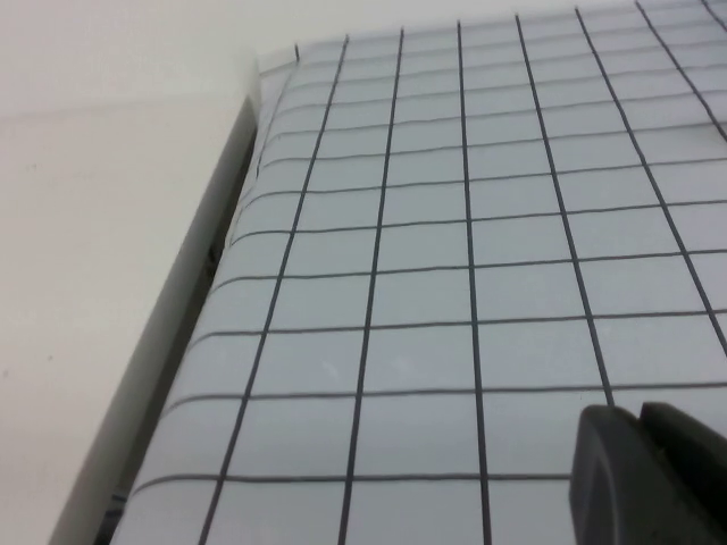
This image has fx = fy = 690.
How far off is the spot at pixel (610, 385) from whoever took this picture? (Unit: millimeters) 284 mm or so.
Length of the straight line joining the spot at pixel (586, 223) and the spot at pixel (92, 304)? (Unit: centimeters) ~29.5 cm
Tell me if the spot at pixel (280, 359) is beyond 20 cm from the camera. Yes
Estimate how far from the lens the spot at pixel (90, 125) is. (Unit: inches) Roughly 25.8 in.
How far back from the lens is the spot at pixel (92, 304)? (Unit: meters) It's 0.427 m away.
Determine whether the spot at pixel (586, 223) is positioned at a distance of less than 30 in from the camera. Yes
